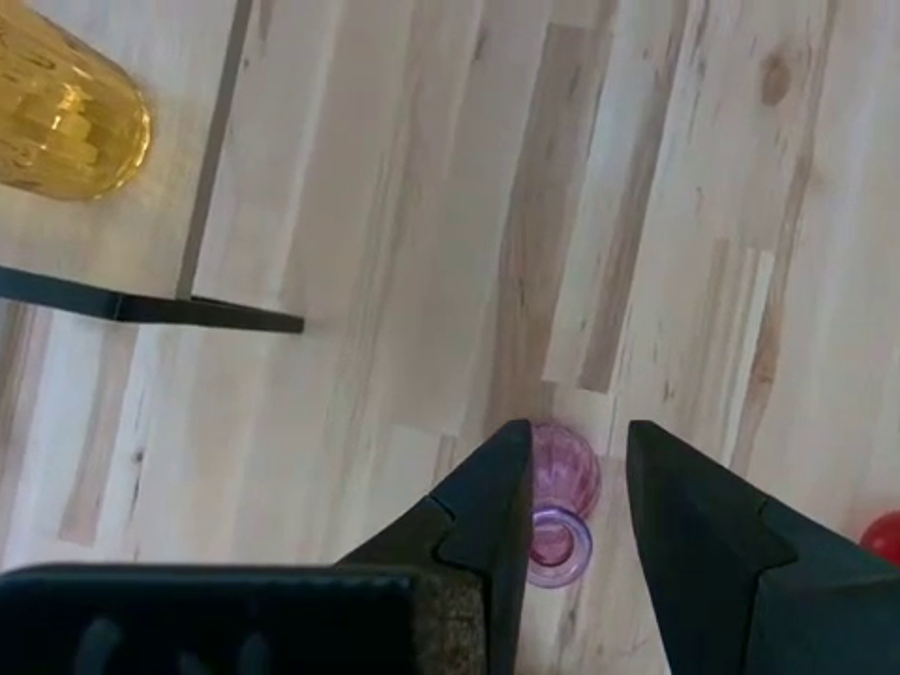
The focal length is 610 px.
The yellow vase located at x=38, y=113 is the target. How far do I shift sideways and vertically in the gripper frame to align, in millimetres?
173 millimetres to the left and 59 millimetres up
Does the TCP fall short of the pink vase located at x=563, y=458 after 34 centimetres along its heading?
no
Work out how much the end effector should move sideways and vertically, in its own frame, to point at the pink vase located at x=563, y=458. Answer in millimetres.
9 millimetres to the right and 150 millimetres down
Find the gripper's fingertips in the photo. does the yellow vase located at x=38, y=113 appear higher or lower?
higher
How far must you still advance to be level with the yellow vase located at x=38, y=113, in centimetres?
11 centimetres
